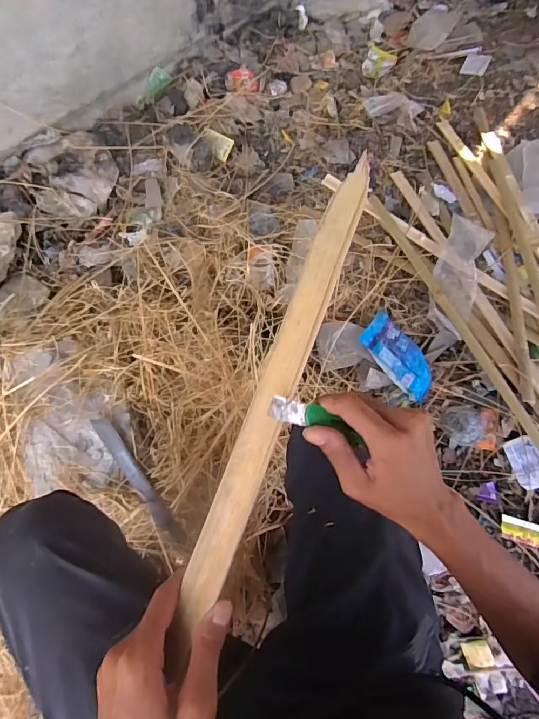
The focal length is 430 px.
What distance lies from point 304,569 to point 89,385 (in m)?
0.515

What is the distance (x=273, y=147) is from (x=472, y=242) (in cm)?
59.2

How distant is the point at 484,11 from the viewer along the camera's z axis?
4.445ft

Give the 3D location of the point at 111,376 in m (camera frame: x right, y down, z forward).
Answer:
(-0.298, 0.033, 0.821)

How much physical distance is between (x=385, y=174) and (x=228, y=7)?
0.640 meters

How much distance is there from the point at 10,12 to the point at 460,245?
105.4 centimetres

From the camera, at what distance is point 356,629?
0.472 metres

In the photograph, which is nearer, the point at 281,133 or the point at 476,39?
the point at 281,133

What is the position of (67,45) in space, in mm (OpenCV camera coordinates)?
(-457, -710, 989)

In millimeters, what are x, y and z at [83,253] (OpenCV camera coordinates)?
(-435, -248, 1020)

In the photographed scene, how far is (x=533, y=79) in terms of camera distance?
1240 millimetres

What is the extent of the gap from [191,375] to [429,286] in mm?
588

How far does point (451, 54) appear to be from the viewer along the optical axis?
4.317 ft

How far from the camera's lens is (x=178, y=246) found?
941mm

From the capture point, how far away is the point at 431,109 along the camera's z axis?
1.231 metres

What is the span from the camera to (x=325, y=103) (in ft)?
4.132

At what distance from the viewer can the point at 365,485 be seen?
34.5cm

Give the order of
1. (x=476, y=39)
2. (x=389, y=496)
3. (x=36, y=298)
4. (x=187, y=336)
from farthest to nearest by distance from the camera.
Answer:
(x=476, y=39) → (x=36, y=298) → (x=187, y=336) → (x=389, y=496)

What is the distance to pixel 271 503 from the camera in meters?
0.794

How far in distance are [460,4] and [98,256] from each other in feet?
4.626

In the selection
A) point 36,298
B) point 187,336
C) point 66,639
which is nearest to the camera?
point 66,639

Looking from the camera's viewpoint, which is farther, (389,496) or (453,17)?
(453,17)

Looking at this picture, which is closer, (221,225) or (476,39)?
(221,225)
